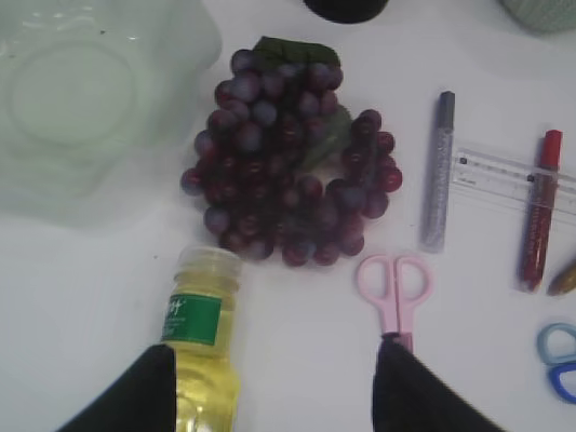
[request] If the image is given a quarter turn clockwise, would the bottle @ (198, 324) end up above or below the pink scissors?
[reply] above
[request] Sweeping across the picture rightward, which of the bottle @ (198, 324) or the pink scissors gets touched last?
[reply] the pink scissors
